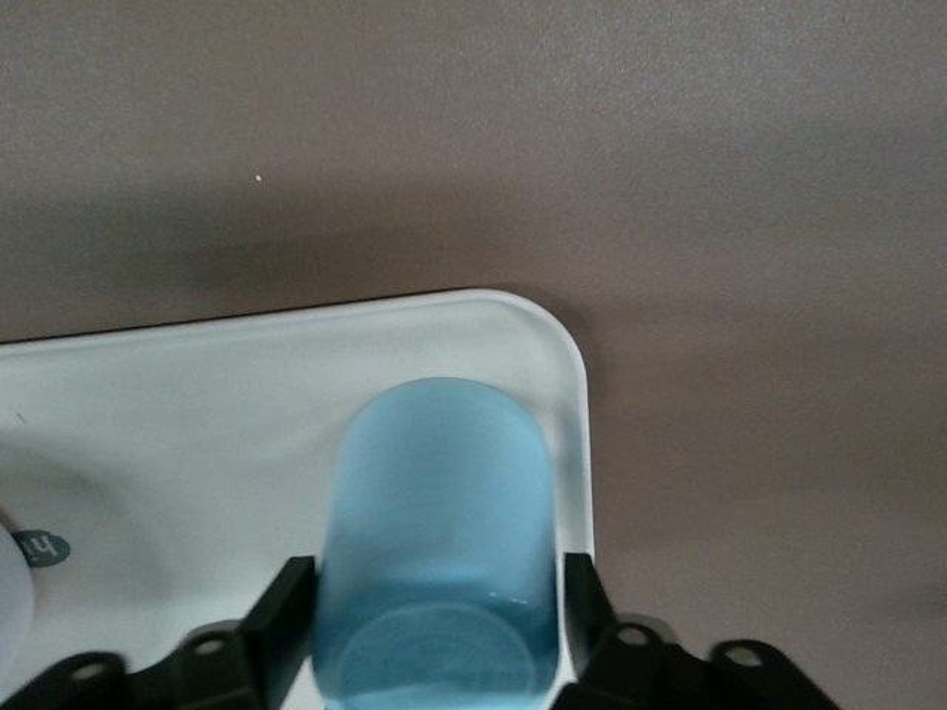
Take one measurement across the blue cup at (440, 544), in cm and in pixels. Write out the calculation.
Physical span: about 5.9 cm
Edge pixels: (326, 544), (554, 544)
Span in the image = 554 - 326 = 228 px
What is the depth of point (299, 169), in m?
0.167
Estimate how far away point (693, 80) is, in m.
0.165
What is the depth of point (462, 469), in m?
0.153
